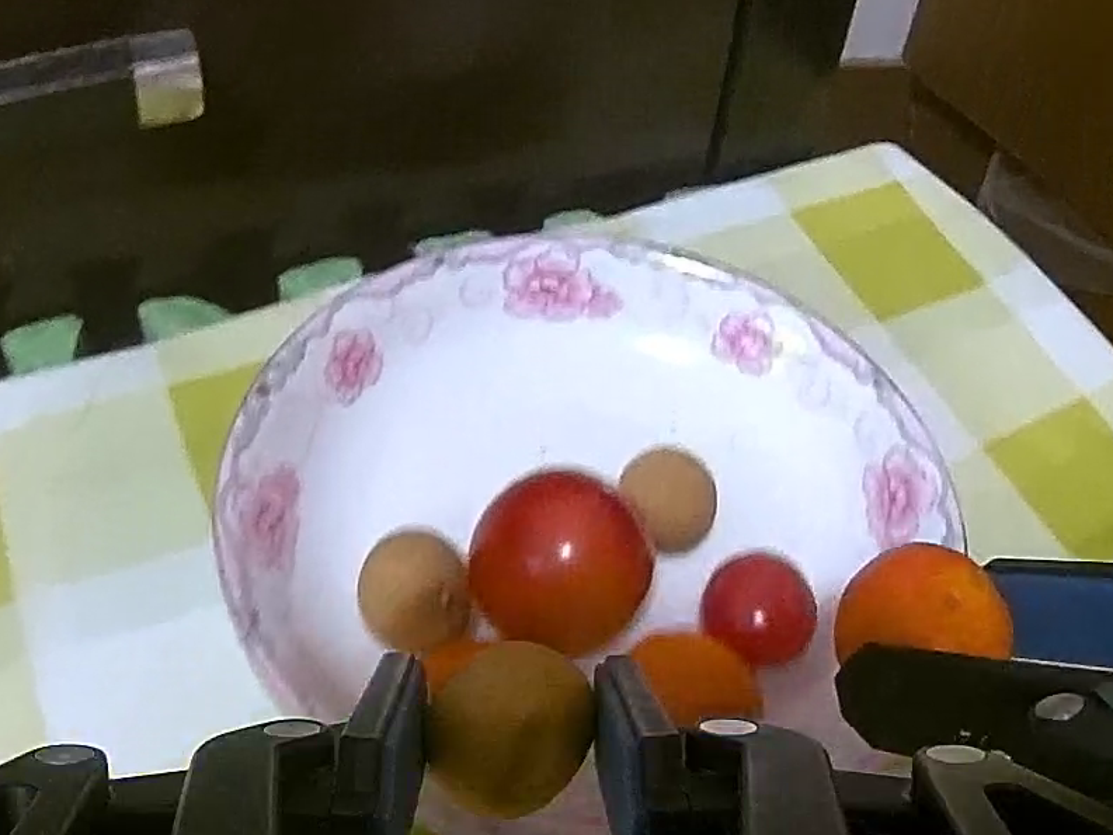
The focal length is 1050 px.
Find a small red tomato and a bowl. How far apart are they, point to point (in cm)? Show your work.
Small red tomato: pixel (757, 604), depth ≈ 23.9 cm
Bowl: pixel (468, 369), depth ≈ 29.8 cm
Difference in the image plane ≈ 9.1 cm
Depth difference = 29.8 - 23.9 = 5.9 cm
Straight-line distance = √(difference in the image plane² + depth difference²) = √(9.1² + 5.9²) = 10.8 cm
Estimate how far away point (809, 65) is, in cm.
35.7
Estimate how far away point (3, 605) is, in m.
0.247
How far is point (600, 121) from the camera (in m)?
0.345
